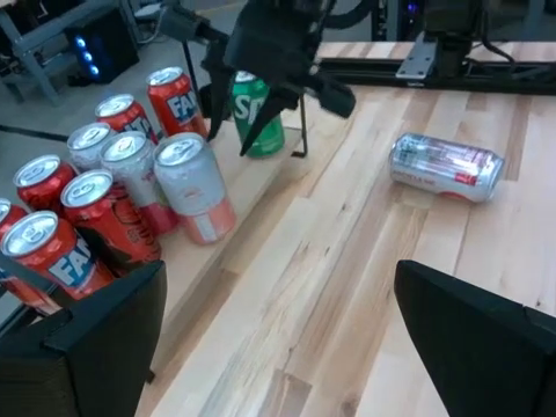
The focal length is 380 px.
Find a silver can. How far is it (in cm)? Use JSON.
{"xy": [447, 168], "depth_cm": 44.7}
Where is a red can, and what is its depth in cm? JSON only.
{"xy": [172, 96], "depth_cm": 52.1}
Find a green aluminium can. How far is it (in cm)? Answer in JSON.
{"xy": [249, 87], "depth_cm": 46.5}
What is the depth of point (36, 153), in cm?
252.3
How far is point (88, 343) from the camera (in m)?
0.07
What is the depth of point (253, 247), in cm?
49.5
